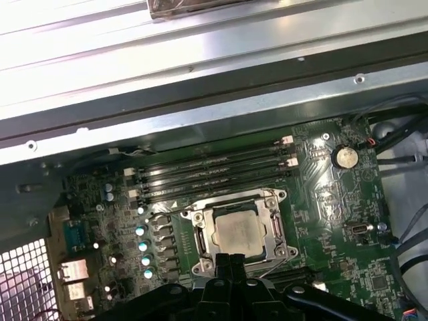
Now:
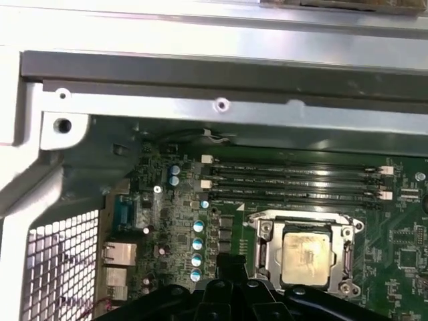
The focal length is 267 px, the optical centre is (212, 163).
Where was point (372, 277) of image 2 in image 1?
[306, 236]
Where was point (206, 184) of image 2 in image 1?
[134, 193]
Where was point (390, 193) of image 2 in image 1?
[295, 159]
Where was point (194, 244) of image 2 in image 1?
[140, 246]
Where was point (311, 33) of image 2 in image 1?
[205, 33]
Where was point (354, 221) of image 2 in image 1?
[276, 191]
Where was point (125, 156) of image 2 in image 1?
[41, 190]
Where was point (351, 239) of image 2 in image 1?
[276, 207]
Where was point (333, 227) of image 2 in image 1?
[256, 202]
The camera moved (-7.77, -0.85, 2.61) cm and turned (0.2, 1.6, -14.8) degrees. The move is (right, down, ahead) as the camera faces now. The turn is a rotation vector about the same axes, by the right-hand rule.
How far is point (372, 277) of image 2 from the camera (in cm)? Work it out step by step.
Same point in image 1: (306, 236)
Lens distortion: small
With the camera's turn undone = (306, 236) rotated by (-0.2, -1.6, 14.8) degrees = (276, 257)
Parallax in x = 276 − 372 = -96 px
Pixels from centre = 276 − 212 = 64 px
Depth = (focal length × move right − pixels from centre × move ahead) ÷ parallax = (267 × (-7.77) − 64 × 2.61) ÷ (-96) = (-2074.59 − 167.04) ÷ (-96) = -2241.63 ÷ (-96) = 23.4 cm
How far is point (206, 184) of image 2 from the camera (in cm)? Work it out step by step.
Same point in image 1: (134, 193)
Lens distortion: small
With the camera's turn undone = (134, 193) rotated by (-0.2, -1.6, 14.8) degrees = (121, 172)
Parallax in x = 121 − 206 = -85 px
Pixels from centre = 121 − 212 = -91 px
Depth = (focal length × move right − pixels from centre × move ahead) ÷ parallax = (267 × (-7.77) − (-91) × 2.61) ÷ (-85) = (-2074.59 − (-237.51)) ÷ (-85) = -1837.08 ÷ (-85) = 21.6 cm
